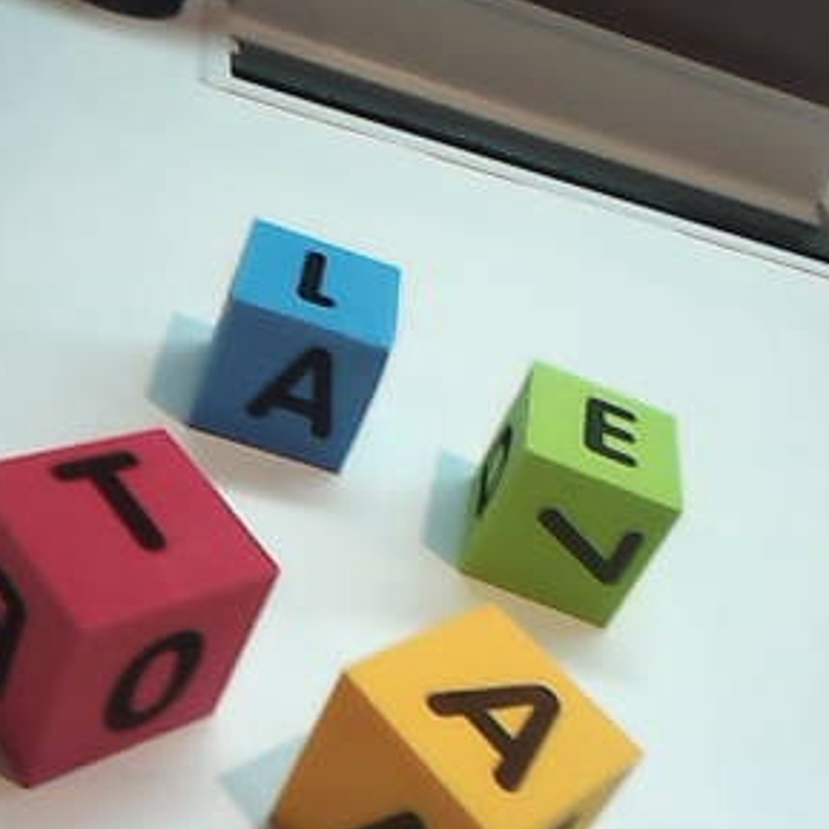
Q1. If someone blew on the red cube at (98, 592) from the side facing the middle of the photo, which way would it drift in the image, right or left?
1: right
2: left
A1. 2

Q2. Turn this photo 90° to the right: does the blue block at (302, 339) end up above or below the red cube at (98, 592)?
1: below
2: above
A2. 1

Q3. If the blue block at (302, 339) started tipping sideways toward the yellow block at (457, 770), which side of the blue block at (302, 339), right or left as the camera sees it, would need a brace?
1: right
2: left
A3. 1

